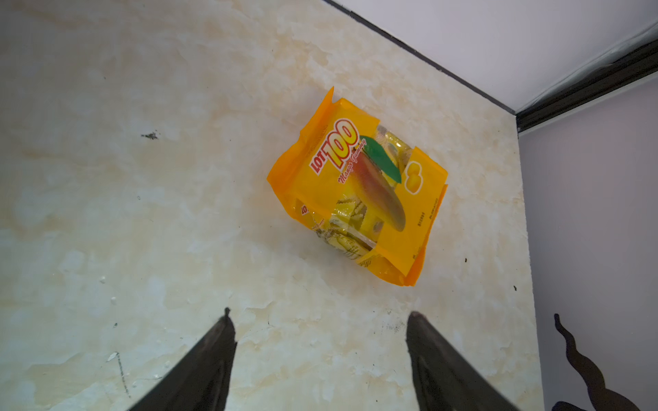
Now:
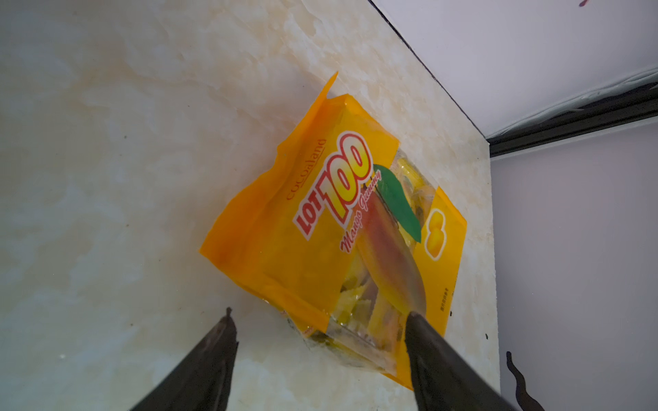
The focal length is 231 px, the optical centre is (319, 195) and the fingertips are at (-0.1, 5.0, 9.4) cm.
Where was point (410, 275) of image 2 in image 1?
[392, 202]
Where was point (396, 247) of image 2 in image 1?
[380, 184]
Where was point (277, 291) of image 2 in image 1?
[303, 198]
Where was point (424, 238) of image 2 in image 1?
[404, 180]
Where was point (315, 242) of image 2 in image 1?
[322, 176]
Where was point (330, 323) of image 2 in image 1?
[332, 216]
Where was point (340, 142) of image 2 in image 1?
[335, 125]
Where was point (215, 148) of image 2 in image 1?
[271, 141]
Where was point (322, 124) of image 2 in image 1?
[327, 118]
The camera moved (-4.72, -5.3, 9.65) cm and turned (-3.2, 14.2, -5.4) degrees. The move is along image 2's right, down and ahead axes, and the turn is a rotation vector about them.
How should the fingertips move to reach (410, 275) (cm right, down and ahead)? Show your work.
Match in image 1: (392, 202)
Lens distortion: small
Corrected for the turn = (392, 202) rotated by (3.2, -14.2, 5.4) degrees = (332, 193)
Disparity in y = 193 - 275 = -82 px
Pixels from centre = 193 - 195 = -2 px
Depth = (focal length × move down - pixels from centre × move ahead) / disparity = (231 × (-5.3) - (-2) × 9.65) / (-82) = (-1224.3 - (-19.3)) / (-82) = -1205 / (-82) = 14.7 cm
Right of the camera ≈ 5.8 cm
Down from the camera ≈ 4.8 cm
Offset = (right, down, depth) - fingertips = (5.8, 4.8, 14.7) - (-0.1, 5.0, 9.4) = (5.9, -0.2, 5.3) cm
If I closed now, would that point be between the fingertips? no
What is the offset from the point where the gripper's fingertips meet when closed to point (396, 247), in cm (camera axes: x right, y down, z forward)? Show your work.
Match in image 1: (380, 184)
Lens distortion: small
Corrected for the turn = (380, 184) rotated by (3.2, -14.2, 5.4) degrees = (323, 175)
Disparity in x = 323 - 396 = -73 px
Pixels from centre = 323 - 319 = 4 px
Depth = (focal length × move right - pixels from centre × move ahead) / disparity = (231 × (-4.72) - 4 × 9.65) / (-73) = (-1090.32 - 38.6) / (-73) = -1128.92 / (-73) = 15.5 cm
Right of the camera ≈ 5.2 cm
Down from the camera ≈ 3.3 cm
Offset = (right, down, depth) - fingertips = (5.2, 3.3, 15.5) - (-0.1, 5.0, 9.4) = (5.3, -1.7, 6.1) cm
If I closed now, would that point be between the fingertips? no
